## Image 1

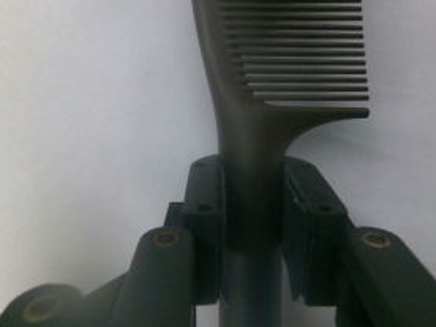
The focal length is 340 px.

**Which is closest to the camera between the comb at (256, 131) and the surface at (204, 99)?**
comb at (256, 131)

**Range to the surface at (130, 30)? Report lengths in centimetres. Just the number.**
15.3

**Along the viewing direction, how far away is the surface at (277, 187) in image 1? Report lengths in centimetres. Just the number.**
8.2

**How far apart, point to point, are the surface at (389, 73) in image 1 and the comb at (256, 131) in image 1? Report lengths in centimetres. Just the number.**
7.3

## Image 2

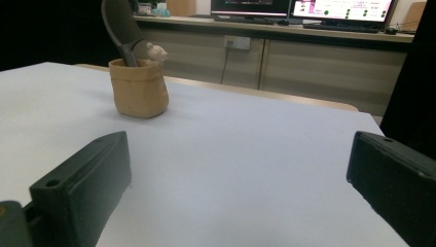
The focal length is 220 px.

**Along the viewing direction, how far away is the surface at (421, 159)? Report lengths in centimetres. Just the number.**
6.7

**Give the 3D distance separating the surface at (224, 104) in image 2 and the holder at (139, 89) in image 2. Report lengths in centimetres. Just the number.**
15.1

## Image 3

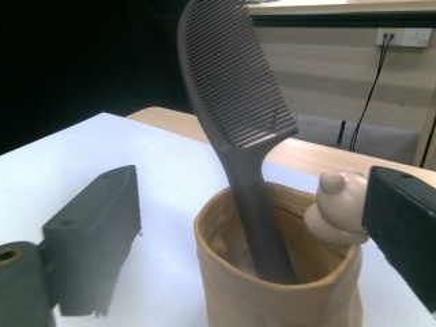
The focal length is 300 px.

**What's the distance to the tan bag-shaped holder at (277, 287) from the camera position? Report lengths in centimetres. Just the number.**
11.0

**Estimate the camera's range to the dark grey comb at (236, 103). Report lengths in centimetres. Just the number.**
16.0

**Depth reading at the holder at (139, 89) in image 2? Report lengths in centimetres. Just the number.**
32.1

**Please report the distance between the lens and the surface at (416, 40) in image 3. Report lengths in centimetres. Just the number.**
105.4

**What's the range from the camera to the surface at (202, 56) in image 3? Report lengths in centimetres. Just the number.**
16.7

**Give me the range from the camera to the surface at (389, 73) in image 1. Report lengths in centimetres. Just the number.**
12.3

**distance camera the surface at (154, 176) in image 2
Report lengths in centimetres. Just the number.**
22.9

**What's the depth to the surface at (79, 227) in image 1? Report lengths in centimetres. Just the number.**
15.4

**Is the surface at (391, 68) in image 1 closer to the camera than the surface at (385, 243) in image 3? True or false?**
false

